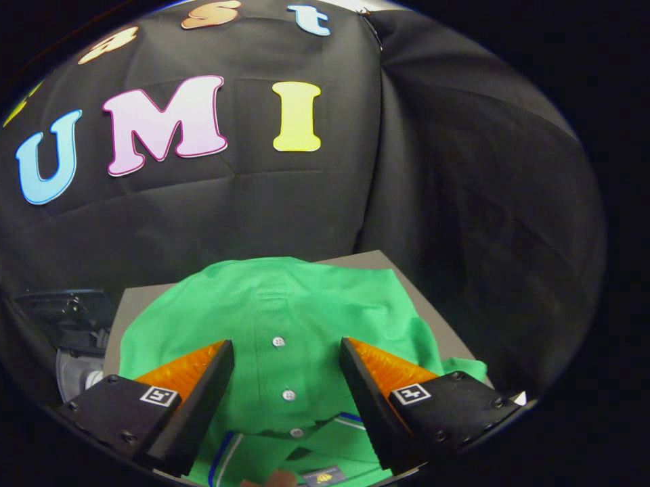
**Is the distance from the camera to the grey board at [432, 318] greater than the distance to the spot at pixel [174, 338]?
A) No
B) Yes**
B

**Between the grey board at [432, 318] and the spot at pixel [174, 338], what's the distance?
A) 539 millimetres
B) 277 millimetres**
B

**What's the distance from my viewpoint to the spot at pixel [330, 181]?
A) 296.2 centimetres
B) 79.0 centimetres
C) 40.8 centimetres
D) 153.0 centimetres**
B

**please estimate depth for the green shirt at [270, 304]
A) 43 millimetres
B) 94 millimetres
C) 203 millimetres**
C

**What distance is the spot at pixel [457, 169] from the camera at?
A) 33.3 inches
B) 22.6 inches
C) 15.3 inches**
B

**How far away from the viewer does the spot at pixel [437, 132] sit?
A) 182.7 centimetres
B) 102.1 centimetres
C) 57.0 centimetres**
C

